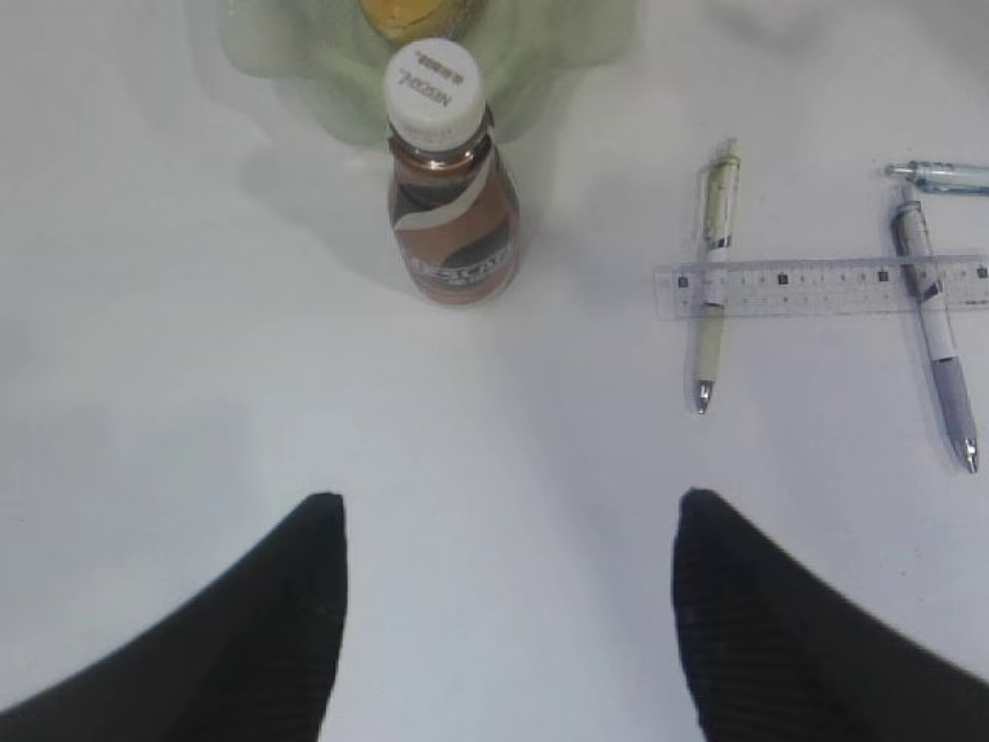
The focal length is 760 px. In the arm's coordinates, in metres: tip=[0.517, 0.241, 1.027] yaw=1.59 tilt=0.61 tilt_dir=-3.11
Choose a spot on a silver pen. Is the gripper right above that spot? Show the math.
Silver pen: at (912, 232)
Going straight down, the gripper lands at: (504, 541)
Gap right in the image ≈ 0.208 m
Gap up in the image ≈ 0.156 m
Image right, in the arm's axes = (cos(yaw), sin(yaw)) = (cos(1.59), sin(1.59)) = (-0.019, 1.000)
Image up, in the arm's axes = (-sin(yaw), cos(yaw)) = (-1.000, -0.019)
Move = gap right × image right + gap up × image up = 0.208 × (-0.019, 1.000) + 0.156 × (-1.000, -0.019) = (-0.160, 0.205) m
Target = tip + move = (0.517, 0.241) + (-0.160, 0.205) = (0.357, 0.446) m
Length of the move = √((-0.160)² + 0.205²) = 0.260 m
Lined up (within 0.02 m)? 0.260 ≥ 0.02, so no
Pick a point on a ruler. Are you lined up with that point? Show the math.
Ruler: at (856, 285)
Going straight down, the gripper lands at: (504, 541)
Gap right in the image ≈ 0.180 m
Gap up in the image ≈ 0.129 m
Image right, in the arm's axes = (cos(yaw), sin(yaw)) = (cos(1.59), sin(1.59)) = (-0.019, 1.000)
Image up, in the arm's axes = (-sin(yaw), cos(yaw)) = (-1.000, -0.019)
Move = gap right × image right + gap up × image up = 0.180 × (-0.019, 1.000) + 0.129 × (-1.000, -0.019) = (-0.132, 0.178) m
Target = tip + move = (0.517, 0.241) + (-0.132, 0.178) = (0.385, 0.419) m
Length of the move = √((-0.132)² + 0.178²) = 0.222 m
Lined up (within 0.02 m)? 0.222 ≥ 0.02, so no
